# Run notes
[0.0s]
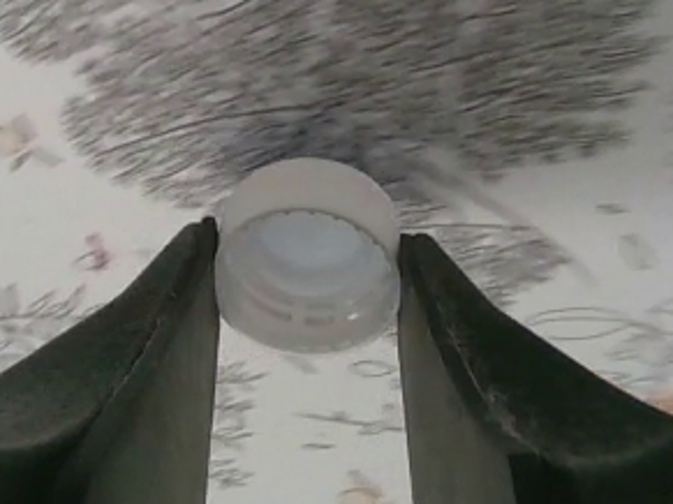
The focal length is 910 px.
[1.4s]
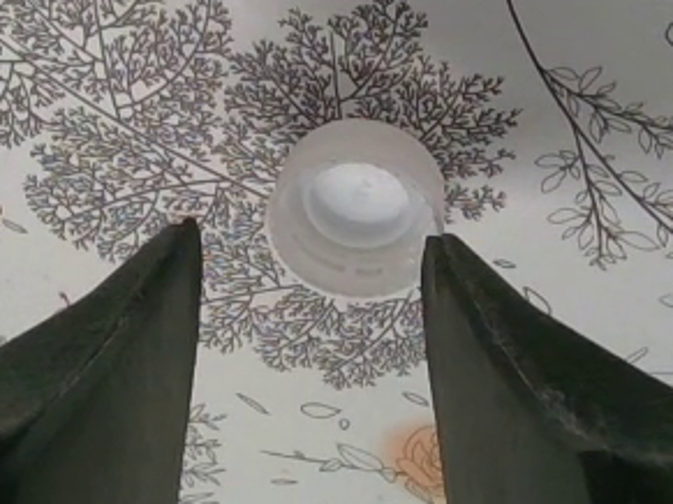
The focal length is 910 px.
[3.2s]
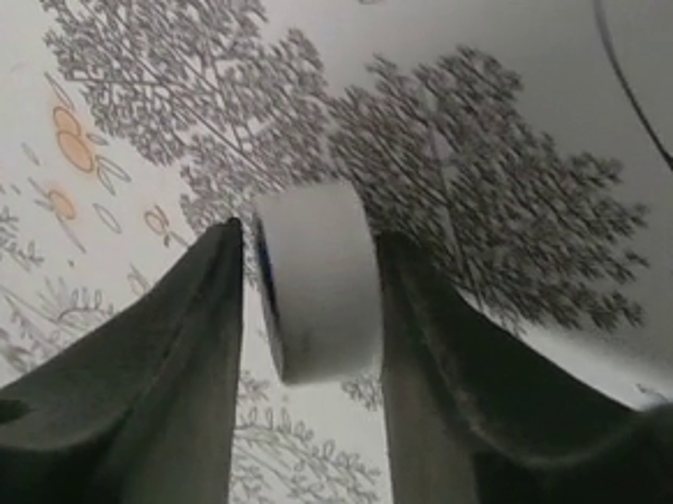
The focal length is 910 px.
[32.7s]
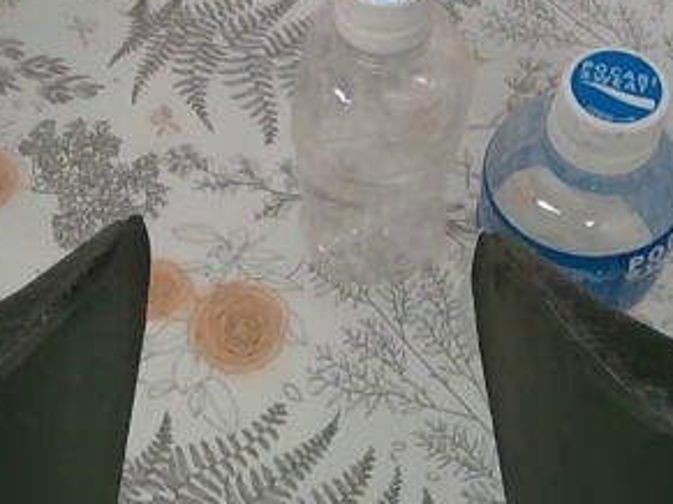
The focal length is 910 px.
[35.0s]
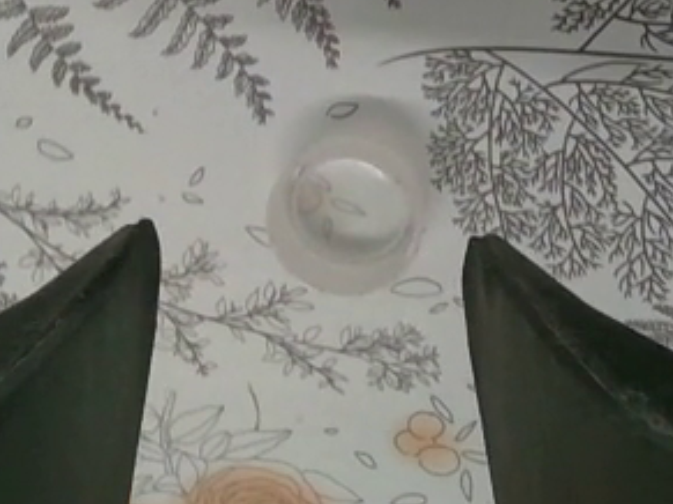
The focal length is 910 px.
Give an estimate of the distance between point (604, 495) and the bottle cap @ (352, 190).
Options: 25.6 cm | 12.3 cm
12.3 cm
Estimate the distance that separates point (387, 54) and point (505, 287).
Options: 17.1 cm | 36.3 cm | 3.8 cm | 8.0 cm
8.0 cm
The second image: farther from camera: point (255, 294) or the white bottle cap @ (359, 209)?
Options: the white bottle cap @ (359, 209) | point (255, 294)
point (255, 294)
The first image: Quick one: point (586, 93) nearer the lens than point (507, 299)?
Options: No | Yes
Yes
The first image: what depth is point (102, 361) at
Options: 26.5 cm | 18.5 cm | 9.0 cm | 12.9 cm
9.0 cm
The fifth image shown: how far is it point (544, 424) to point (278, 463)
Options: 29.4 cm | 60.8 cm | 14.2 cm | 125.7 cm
14.2 cm
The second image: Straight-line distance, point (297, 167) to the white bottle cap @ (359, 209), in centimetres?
1.3 cm
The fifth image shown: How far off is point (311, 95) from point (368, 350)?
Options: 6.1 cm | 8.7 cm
6.1 cm
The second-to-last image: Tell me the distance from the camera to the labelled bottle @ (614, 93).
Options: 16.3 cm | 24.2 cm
24.2 cm
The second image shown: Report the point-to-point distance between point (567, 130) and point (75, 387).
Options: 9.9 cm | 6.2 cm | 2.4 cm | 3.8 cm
9.9 cm
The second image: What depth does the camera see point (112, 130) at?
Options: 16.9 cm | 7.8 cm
16.9 cm
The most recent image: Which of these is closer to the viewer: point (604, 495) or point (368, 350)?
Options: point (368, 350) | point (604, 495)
point (604, 495)
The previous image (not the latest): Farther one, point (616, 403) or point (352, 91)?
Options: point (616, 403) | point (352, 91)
point (352, 91)
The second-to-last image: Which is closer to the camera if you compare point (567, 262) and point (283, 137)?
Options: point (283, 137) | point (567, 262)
point (567, 262)
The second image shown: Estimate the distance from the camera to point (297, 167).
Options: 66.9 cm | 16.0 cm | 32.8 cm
16.0 cm
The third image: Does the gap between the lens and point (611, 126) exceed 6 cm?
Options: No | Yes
Yes
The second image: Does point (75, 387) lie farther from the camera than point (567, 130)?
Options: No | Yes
No
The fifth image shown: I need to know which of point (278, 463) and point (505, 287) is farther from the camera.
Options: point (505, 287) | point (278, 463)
point (278, 463)
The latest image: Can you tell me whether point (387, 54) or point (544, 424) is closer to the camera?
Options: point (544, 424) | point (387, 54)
point (544, 424)
